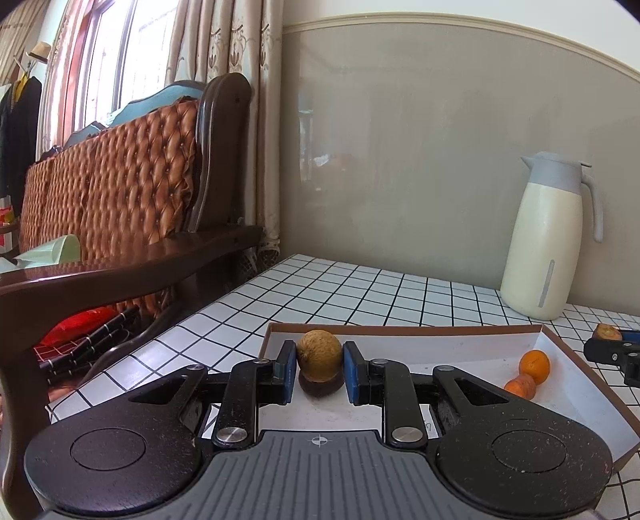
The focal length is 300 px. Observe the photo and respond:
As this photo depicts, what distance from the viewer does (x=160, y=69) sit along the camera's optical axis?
83.9 centimetres

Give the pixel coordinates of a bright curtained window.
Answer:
(104, 67)

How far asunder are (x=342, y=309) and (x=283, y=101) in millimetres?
488

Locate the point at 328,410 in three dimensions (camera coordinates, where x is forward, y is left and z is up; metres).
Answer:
(0.239, -0.007, -0.114)

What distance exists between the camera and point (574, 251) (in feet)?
1.167

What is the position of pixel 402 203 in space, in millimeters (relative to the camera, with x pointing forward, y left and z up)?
(574, -164, 146)

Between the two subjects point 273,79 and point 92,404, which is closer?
point 92,404

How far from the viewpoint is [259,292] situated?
464 mm

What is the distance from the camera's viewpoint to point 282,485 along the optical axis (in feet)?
0.152

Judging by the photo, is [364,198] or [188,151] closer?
[188,151]

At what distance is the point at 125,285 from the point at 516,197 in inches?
26.27

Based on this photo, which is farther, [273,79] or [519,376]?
[273,79]

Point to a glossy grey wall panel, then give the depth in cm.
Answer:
(400,159), 54.9 cm

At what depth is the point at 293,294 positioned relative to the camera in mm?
462

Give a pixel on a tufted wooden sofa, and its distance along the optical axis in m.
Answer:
(119, 192), 0.581 m

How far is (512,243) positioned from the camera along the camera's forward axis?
1.428ft

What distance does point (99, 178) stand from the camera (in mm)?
636

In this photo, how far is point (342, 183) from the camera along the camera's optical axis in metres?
0.609

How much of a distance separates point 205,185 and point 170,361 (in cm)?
35.6

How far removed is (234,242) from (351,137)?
12.50 inches
